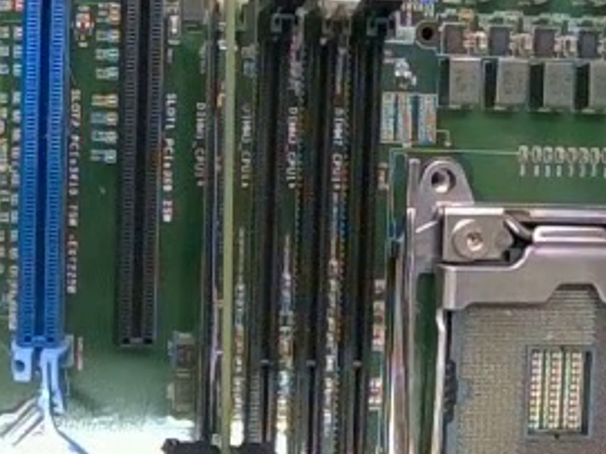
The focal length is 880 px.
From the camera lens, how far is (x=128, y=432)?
19.6 centimetres

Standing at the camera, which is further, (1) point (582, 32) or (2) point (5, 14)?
(1) point (582, 32)

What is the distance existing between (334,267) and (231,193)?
0.031m

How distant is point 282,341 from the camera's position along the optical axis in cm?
19.9

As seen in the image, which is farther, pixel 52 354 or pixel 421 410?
pixel 421 410

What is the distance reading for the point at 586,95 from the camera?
20.3 cm

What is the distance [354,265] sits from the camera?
0.200 metres

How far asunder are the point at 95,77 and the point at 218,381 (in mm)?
73

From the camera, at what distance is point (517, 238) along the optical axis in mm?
204

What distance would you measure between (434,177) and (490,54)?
1.19 inches

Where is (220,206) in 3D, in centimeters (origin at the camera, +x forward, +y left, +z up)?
(19.1, 1.8, 0.4)

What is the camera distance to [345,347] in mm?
201

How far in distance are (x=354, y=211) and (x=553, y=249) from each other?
4.4 cm

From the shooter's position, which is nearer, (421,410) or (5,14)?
(5,14)

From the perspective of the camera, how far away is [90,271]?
19.1 centimetres

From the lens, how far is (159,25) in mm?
187

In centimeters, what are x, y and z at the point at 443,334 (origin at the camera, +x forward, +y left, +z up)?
(20.3, -3.1, -2.4)

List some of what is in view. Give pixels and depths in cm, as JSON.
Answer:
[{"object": "empty processor socket", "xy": [562, 374], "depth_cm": 21.0}]
